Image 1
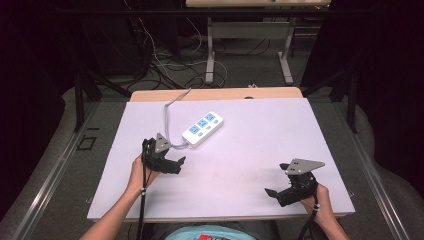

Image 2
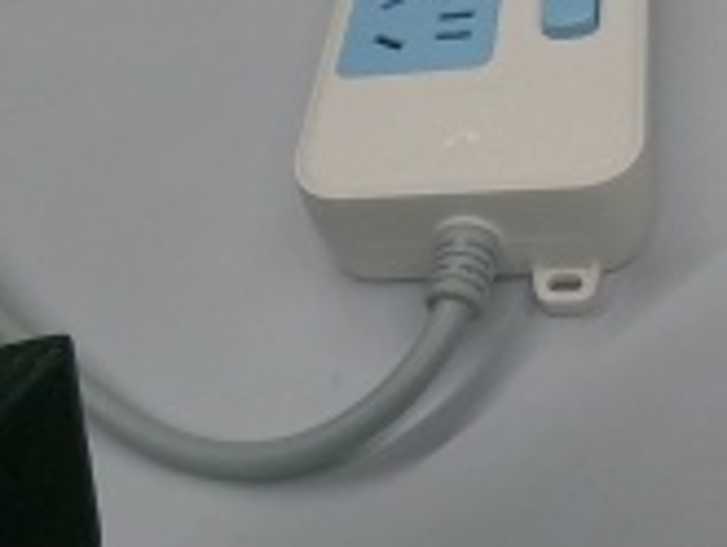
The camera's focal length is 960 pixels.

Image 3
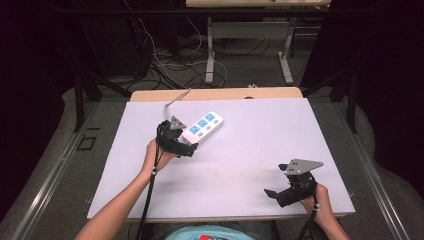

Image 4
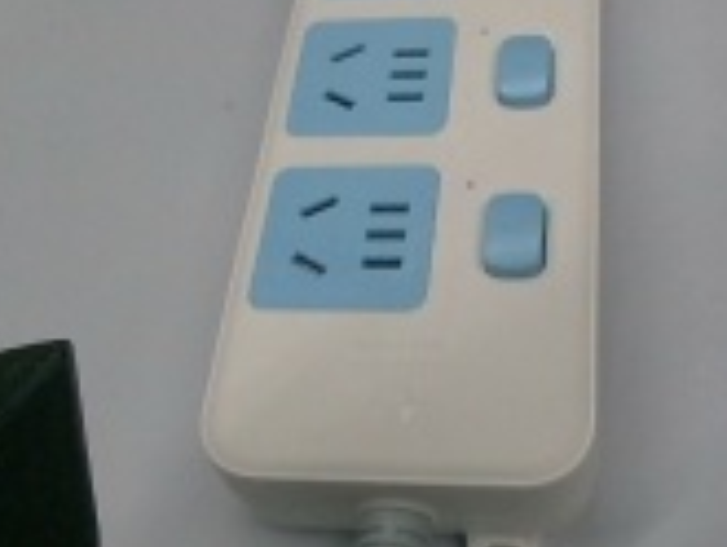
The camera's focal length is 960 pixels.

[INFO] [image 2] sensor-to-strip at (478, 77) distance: 199 mm.
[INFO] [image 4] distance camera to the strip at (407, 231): 187 mm.
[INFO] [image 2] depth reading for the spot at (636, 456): 168 mm.
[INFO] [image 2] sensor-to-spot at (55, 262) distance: 244 mm.
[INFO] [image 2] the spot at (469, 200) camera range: 182 mm.
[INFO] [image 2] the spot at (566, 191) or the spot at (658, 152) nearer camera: The spot at (566, 191).
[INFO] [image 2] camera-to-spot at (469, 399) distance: 186 mm.
